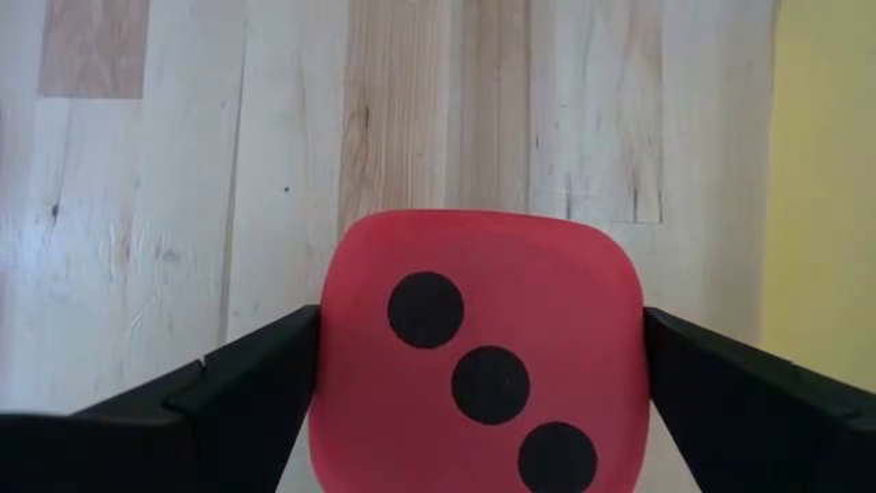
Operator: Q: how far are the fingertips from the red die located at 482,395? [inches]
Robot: I'd put it at 0.7 inches.
